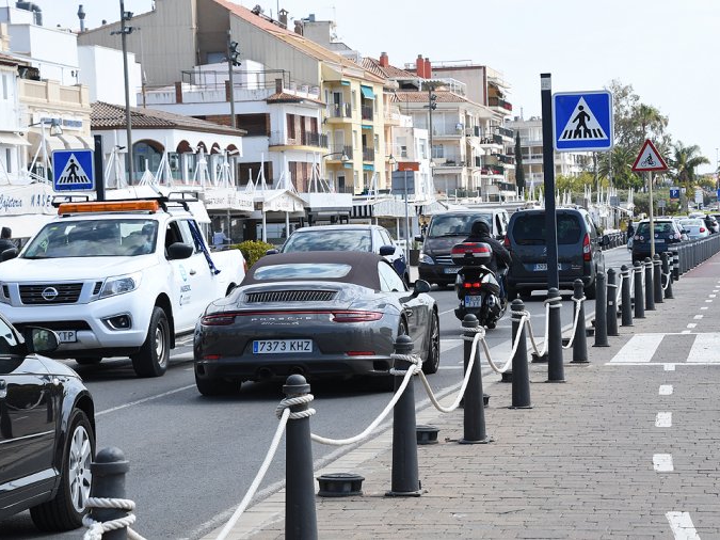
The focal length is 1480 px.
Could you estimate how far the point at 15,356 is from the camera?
7304mm

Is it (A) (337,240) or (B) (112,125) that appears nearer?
(A) (337,240)

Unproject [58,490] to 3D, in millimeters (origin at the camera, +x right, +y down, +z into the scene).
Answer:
(-1568, 1144, 7707)

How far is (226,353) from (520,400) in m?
2.90

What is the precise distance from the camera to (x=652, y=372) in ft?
53.3

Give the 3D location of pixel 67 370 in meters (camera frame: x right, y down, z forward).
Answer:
(-1.59, 0.55, 8.09)

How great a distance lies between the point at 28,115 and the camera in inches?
2605

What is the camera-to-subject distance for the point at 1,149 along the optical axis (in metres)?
62.8

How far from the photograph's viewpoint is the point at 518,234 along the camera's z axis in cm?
3177

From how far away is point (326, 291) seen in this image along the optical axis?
46.8 feet

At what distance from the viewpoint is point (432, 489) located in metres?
8.77

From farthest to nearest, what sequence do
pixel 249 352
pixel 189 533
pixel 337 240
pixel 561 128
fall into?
pixel 337 240, pixel 561 128, pixel 249 352, pixel 189 533

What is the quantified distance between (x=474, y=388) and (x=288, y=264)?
16.8ft

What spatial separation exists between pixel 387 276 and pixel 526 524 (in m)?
8.22

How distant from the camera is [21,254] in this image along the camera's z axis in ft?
58.4

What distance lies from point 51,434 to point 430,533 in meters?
1.98

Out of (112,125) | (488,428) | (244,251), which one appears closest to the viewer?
(488,428)

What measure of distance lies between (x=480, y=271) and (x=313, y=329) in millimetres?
7753

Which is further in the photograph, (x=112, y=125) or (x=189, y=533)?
(x=112, y=125)

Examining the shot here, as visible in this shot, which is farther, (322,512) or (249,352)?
(249,352)

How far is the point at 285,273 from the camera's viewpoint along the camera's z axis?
49.3 ft

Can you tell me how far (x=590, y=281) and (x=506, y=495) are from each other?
23.7m

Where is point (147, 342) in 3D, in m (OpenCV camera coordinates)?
(-2.44, 0.83, 17.05)
